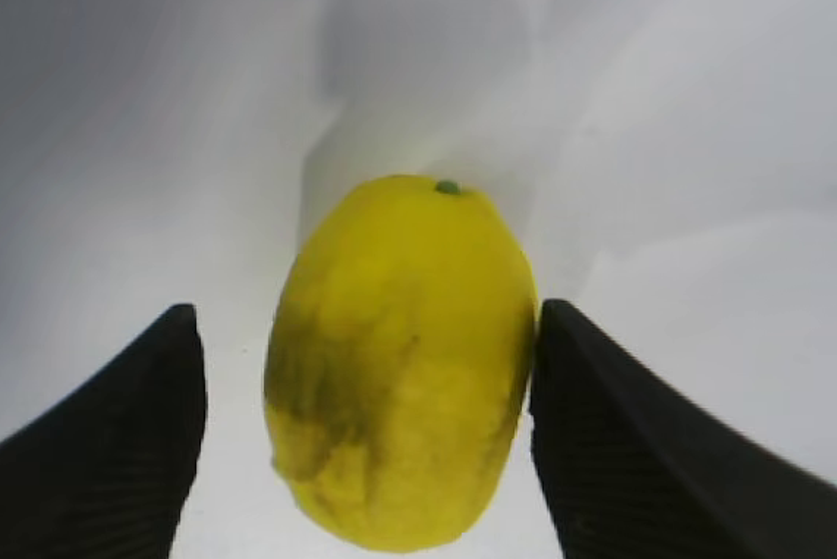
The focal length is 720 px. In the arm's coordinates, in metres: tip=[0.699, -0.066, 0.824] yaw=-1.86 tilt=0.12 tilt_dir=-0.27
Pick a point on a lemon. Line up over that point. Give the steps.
Lemon: pixel (397, 358)
Spot straight below the gripper: (364, 352)
Gap right in the image ≈ 0.005 m
Gap up in the image ≈ 0.009 m
Image right, in the arm's axes = (cos(yaw), sin(yaw)) = (cos(-1.86), sin(-1.86)) = (-0.285, -0.958)
Image up, in the arm's axes = (-sin(yaw), cos(yaw)) = (0.958, -0.285)
Move = gap right × image right + gap up × image up = 0.005 × (-0.285, -0.958) + 0.009 × (0.958, -0.285) = (0.007, -0.007) m
Target = tip + move = (0.699, -0.066) + (0.007, -0.007) = (0.706, -0.073) m
Length of the move = √(0.007² + (-0.007)²) = 0.010 m
Lined up before moving (within 0.02 m)? 0.010 < 0.02, so yes
